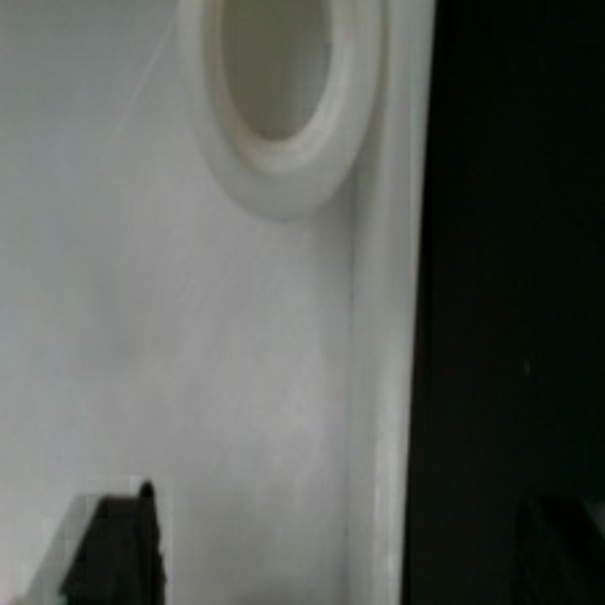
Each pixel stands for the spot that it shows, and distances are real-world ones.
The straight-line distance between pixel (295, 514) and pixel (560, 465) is 82mm.
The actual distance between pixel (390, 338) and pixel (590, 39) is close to 73mm.
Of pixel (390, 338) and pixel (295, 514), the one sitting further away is pixel (295, 514).
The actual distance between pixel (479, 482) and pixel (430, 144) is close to 60mm.
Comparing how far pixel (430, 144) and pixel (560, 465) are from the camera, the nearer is pixel (430, 144).
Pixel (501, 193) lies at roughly 112mm from the camera.
